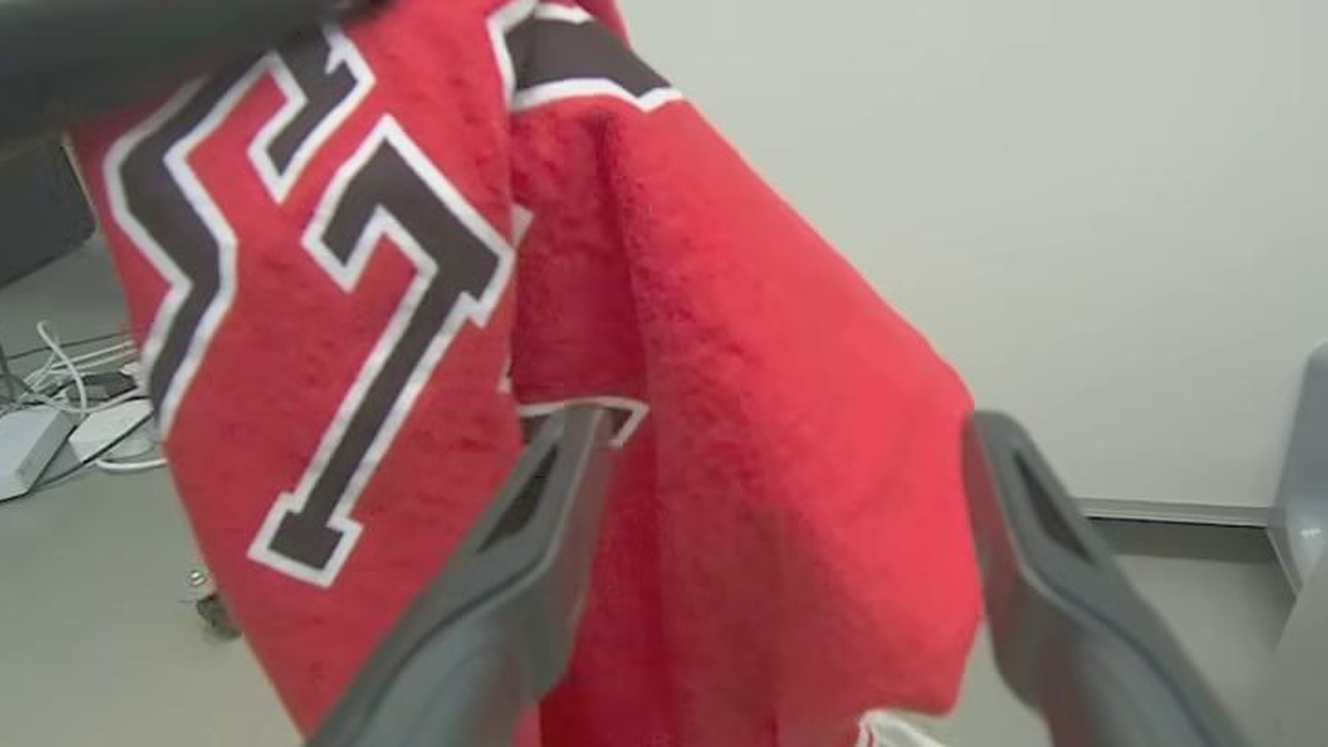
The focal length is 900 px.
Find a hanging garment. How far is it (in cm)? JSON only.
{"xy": [742, 467], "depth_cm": 11.9}
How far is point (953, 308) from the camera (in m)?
0.709
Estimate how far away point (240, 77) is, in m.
0.111
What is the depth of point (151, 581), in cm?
90.7
